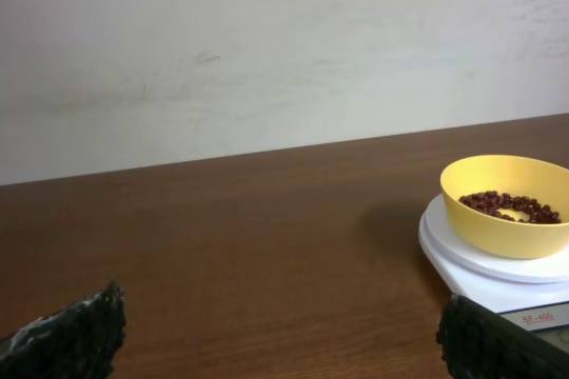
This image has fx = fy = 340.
Q1. Forward gap along the tool axis between gripper tips and the bowl at (520,237)?
(A) 58.1 cm (B) 15.1 cm (C) 29.6 cm (D) 7.7 cm
A1. B

Q2. If you want to line up with the bowl at (520,237), is it a left or a right move?
(A) left (B) right
A2. B

